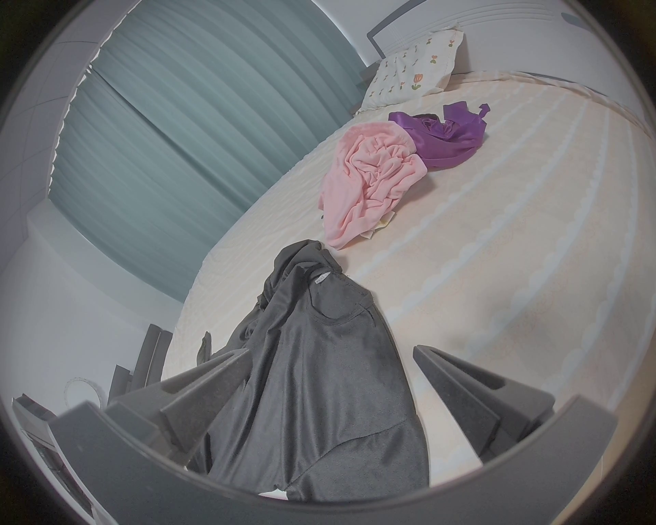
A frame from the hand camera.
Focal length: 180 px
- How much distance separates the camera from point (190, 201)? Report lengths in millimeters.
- 1317 millimeters, roughly.
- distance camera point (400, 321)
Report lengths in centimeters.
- 17.9 centimeters or so.
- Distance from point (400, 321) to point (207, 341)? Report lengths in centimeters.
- 52.4 centimeters
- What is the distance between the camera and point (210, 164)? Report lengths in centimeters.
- I'd estimate 118.4 centimeters.
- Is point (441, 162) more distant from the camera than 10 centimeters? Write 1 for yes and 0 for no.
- 1
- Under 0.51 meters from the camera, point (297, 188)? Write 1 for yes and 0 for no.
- 0
